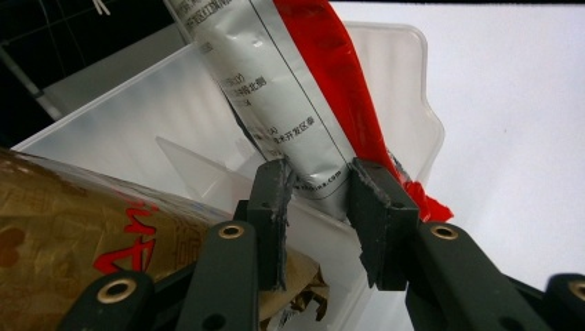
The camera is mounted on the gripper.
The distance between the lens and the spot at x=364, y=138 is nine centimetres.
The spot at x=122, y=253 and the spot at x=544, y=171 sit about twenty-three centimetres from each other.
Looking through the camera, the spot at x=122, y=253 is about six centimetres away.
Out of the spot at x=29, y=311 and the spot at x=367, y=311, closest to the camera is the spot at x=29, y=311.
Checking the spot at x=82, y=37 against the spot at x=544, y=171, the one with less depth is the spot at x=544, y=171.
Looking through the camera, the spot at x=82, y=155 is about fourteen centimetres away.
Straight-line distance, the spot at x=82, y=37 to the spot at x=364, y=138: one hundred seventy centimetres.
